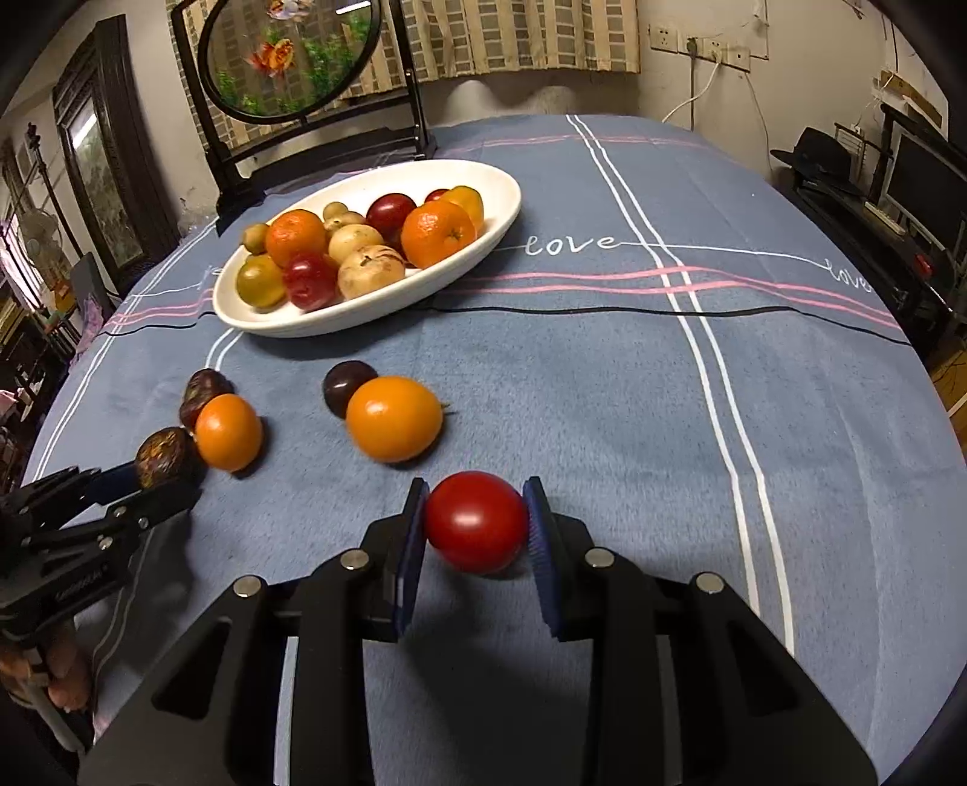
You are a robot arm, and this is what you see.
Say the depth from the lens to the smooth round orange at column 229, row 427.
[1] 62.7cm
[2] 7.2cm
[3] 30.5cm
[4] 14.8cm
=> 4
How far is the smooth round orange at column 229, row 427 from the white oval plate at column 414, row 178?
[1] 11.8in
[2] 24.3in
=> 1
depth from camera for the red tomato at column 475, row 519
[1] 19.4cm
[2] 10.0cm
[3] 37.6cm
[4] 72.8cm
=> 2
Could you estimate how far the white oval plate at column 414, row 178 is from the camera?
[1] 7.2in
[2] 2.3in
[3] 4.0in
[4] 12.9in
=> 4
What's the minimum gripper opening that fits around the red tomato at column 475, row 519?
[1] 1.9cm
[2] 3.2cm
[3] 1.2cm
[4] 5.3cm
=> 2
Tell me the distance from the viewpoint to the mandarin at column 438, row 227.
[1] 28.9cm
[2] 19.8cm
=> 2
